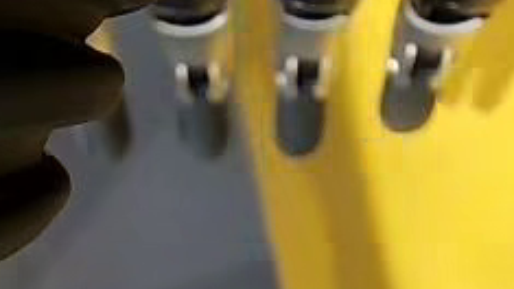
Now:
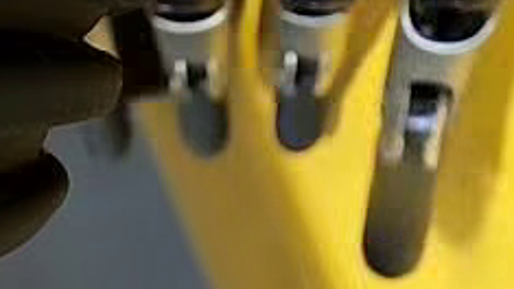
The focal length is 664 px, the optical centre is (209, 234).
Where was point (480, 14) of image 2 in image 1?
on the gripper
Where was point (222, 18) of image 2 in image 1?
on the gripper
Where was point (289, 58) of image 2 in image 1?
on the gripper
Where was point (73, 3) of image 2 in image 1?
on the gripper
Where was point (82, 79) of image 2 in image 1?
on the gripper
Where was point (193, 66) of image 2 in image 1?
on the gripper
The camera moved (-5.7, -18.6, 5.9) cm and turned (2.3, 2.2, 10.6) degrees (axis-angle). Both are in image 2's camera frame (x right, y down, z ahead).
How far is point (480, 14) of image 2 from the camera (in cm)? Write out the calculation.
In image 1: it moves with the camera, so can't triangulate
Depth by eye ≈ 12.4 cm
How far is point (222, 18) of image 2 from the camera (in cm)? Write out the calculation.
In image 1: it moves with the camera, so can't triangulate
Depth by eye ≈ 15.4 cm
